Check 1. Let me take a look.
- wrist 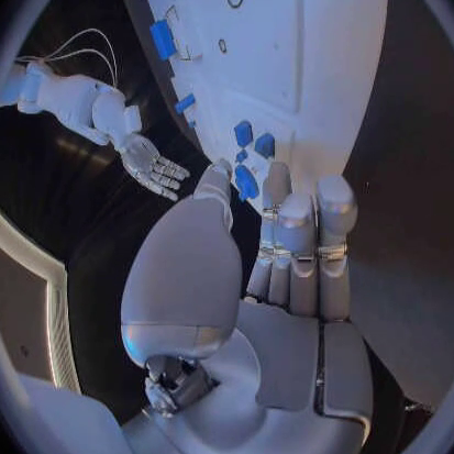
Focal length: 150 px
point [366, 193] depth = 0.088 m
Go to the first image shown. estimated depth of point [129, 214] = 0.801 m
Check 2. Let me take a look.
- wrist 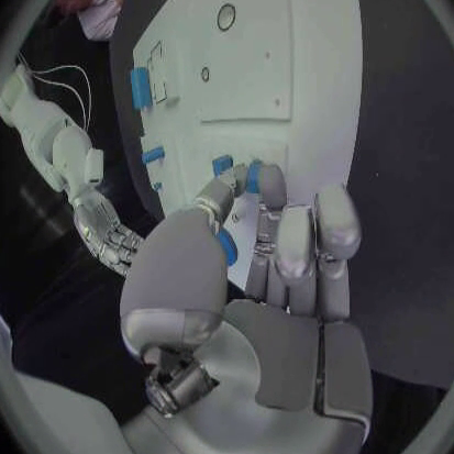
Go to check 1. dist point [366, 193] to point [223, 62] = 0.178 m
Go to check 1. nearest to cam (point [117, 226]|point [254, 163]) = point [254, 163]
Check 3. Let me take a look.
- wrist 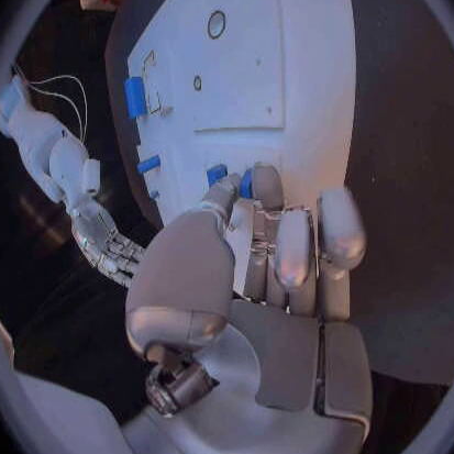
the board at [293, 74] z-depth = 0.078 m
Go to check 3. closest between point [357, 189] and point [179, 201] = point [357, 189]
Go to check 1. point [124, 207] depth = 0.809 m
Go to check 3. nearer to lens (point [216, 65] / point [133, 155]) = point [216, 65]
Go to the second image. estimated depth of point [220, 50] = 0.100 m
